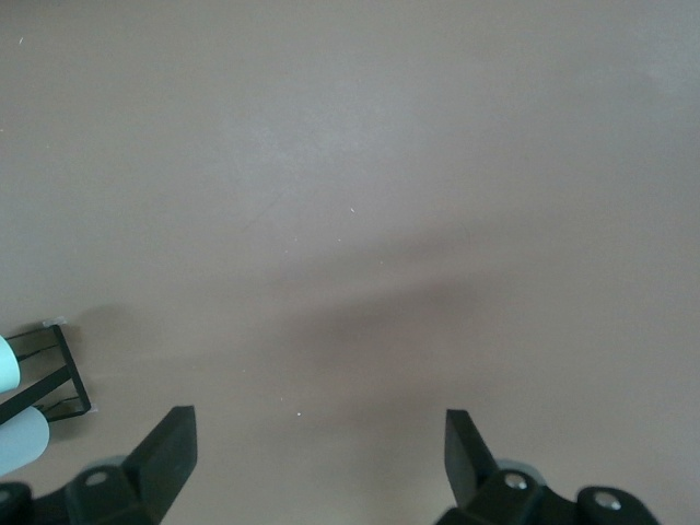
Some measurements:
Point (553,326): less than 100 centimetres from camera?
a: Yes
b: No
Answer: a
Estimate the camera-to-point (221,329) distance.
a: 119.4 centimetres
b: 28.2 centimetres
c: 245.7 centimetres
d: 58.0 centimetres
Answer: d
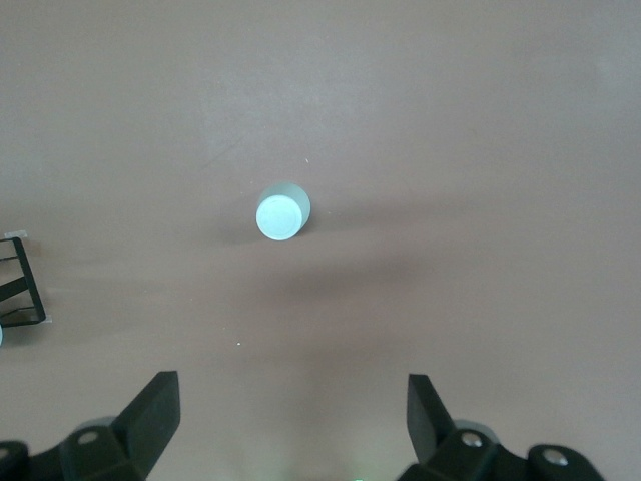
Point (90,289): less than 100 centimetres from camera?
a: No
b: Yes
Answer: b
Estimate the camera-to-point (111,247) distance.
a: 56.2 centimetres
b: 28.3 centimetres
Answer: a
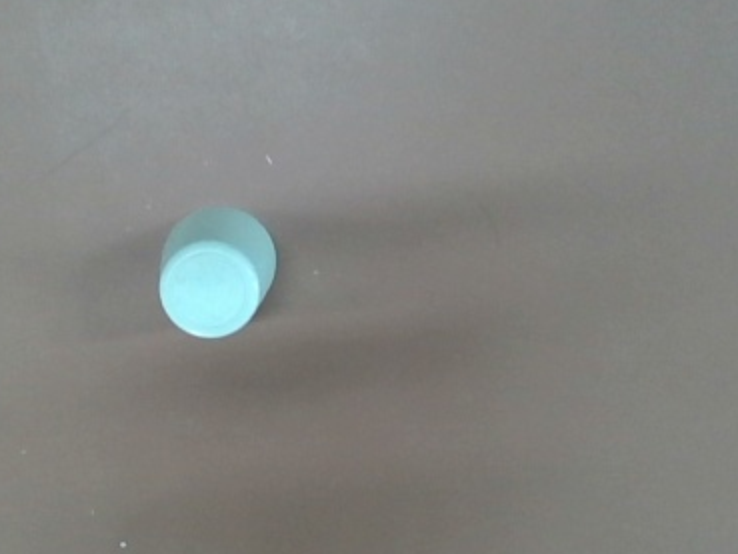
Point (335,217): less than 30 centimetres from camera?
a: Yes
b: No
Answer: b
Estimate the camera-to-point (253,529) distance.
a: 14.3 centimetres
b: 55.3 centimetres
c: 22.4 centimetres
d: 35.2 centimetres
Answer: b
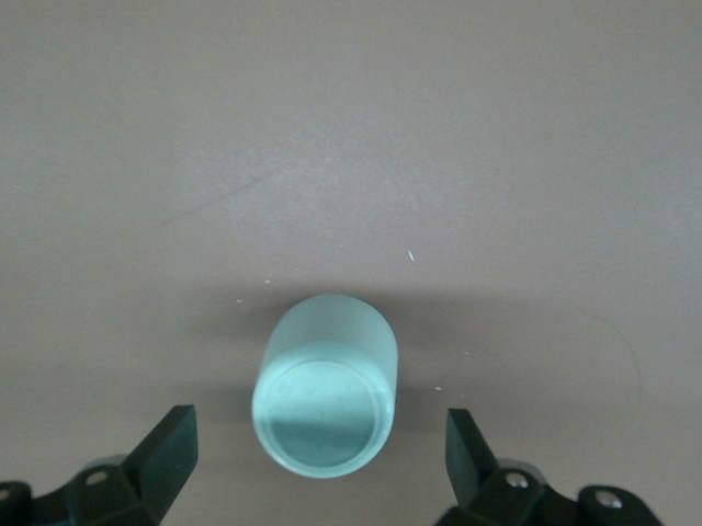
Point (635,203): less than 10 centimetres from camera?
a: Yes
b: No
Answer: b
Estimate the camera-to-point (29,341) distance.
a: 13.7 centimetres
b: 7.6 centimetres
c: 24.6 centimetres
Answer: c
